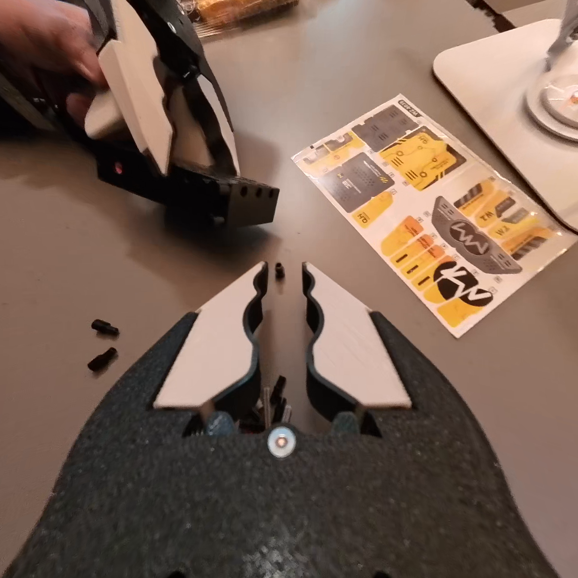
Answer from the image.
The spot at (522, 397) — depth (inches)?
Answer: ~5.9 in
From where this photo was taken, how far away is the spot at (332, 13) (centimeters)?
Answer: ~27.4 cm
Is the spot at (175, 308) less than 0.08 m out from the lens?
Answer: no
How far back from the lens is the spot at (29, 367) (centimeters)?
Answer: ~16.5 cm
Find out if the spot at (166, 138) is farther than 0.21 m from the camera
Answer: no
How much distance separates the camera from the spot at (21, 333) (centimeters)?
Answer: ~17.2 cm
